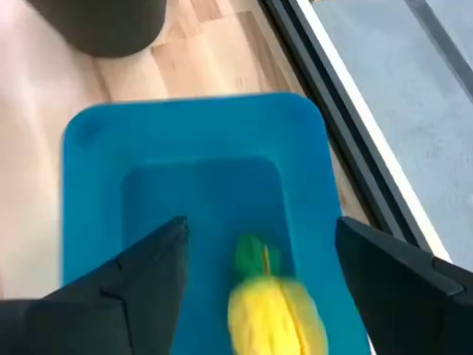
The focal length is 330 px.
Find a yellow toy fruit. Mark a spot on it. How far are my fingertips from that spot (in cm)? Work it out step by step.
Where the fingertips would meet: at (271, 230), depth ~ 10.9 cm
Yellow toy fruit: at (276, 328), depth ~ 15.0 cm
Forward = object depth - fingertip depth = 15.0 - 10.9 = 4.1 cm
Right of the fingertips ~ 0.7 cm
Down from the fingertips ~ 5.3 cm
Distance = sqrt(forward**2 + right**2 + down**2) = sqrt(4.1**2 + 0.7**2 + 5.3**2) = 6.7 cm
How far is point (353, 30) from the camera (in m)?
1.32
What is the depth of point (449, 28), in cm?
137.1
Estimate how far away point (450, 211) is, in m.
1.14
